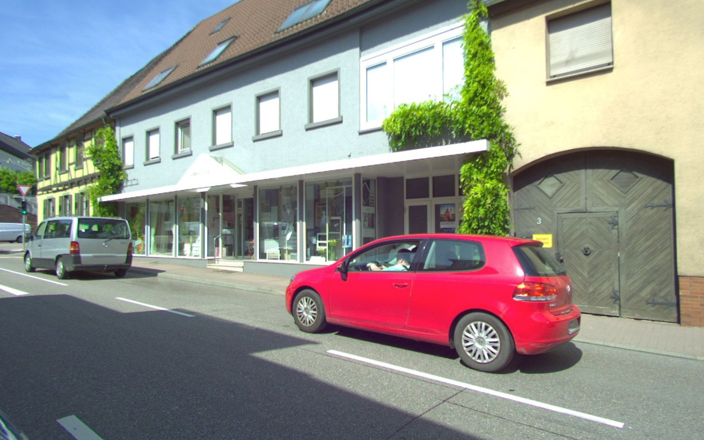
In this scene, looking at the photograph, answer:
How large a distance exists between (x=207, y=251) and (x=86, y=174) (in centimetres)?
1073

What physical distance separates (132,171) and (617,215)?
59.3 feet

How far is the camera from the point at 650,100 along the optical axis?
7.17m

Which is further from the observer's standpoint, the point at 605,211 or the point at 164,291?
the point at 164,291

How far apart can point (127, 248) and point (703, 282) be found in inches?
531

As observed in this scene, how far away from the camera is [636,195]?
7494mm

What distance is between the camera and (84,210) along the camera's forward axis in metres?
22.6

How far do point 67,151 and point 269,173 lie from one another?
56.0 feet

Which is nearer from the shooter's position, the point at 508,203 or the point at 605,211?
the point at 605,211

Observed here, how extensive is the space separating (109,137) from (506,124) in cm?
1854

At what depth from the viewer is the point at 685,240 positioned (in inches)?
271

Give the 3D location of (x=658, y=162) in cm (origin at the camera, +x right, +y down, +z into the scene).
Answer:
(519, -95, 734)

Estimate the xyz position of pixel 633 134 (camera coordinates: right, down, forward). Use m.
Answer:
(4.76, -1.41, 7.30)

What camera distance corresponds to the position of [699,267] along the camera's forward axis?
6.76 metres

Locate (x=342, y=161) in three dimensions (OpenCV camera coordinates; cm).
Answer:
(-27, -155, 1139)

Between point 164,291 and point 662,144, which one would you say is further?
point 164,291

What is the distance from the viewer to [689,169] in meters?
6.85

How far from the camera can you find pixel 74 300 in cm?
839

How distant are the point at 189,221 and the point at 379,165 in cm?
1074

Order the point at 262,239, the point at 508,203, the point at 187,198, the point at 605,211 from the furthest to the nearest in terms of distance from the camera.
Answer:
the point at 187,198 → the point at 262,239 → the point at 508,203 → the point at 605,211

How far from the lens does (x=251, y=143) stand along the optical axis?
13693mm

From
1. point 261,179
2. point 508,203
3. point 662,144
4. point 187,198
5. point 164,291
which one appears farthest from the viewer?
point 187,198

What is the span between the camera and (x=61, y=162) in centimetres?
2412
